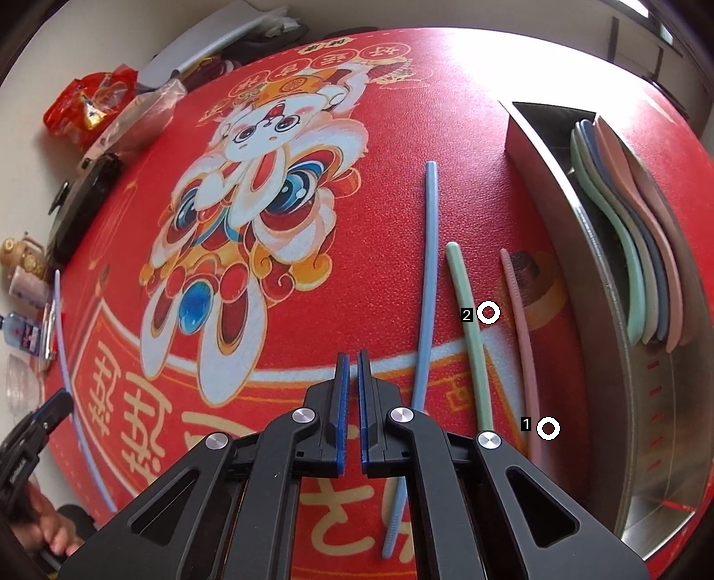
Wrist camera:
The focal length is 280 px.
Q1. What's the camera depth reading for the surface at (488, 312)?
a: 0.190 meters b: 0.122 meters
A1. b: 0.122 meters

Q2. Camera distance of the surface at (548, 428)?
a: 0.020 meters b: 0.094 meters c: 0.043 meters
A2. b: 0.094 meters

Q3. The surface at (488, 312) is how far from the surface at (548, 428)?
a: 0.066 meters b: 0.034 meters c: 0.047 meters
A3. a: 0.066 meters

